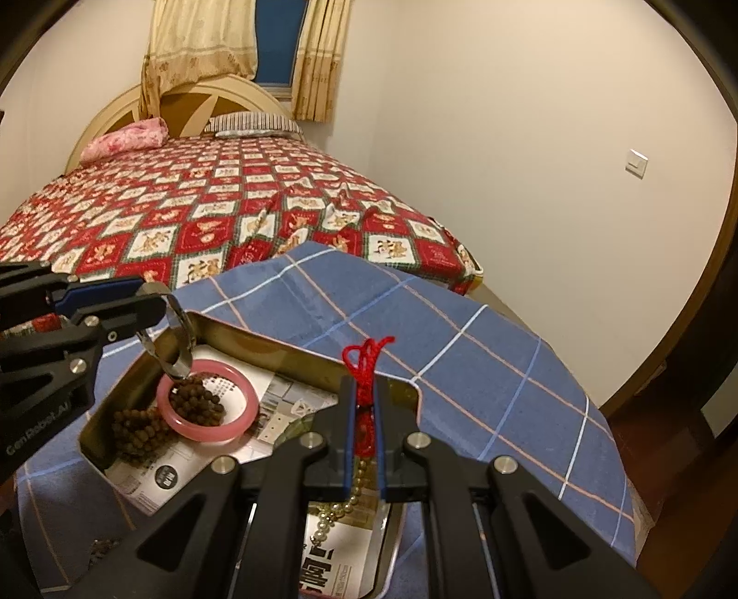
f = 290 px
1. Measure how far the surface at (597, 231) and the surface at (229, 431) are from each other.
51.7 in.
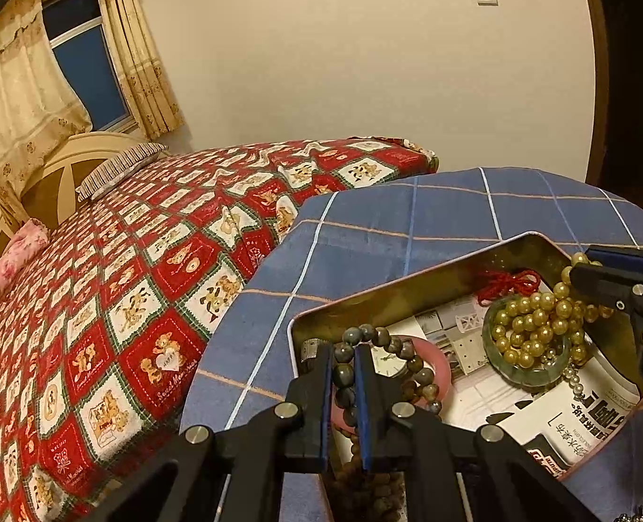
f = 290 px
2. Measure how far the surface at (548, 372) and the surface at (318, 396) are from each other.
5.5 in.
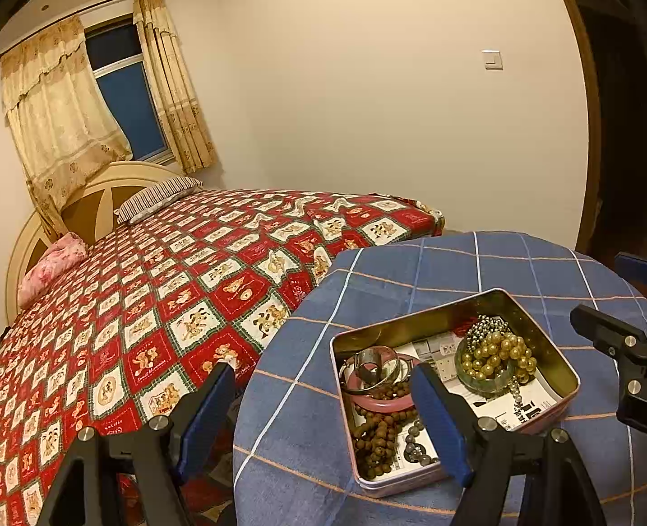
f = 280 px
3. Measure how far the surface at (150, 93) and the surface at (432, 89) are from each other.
80.9 in.
